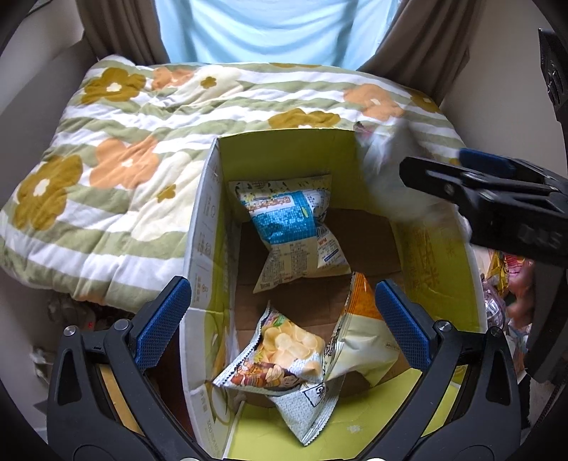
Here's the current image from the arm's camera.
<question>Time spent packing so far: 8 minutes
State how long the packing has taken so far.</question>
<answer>8 minutes</answer>
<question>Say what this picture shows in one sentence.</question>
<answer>A black gripper with blue pads is held over an open box of snack packets, beside a bed with a floral cover.</answer>
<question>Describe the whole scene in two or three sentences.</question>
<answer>An open cardboard box with yellow-green inner sides holds several snack packets, and black gripper parts with blue pads reach in around it. Behind the box is a bed with a striped, flowered cover, with a light blue curtain and brown drapes beyond it. A blurry packet appears near the gripper on the right, and a hand is partly visible at the right edge.</answer>
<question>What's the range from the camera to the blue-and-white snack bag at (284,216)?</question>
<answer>20.6 centimetres</answer>
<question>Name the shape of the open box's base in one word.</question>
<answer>Rectangular</answer>
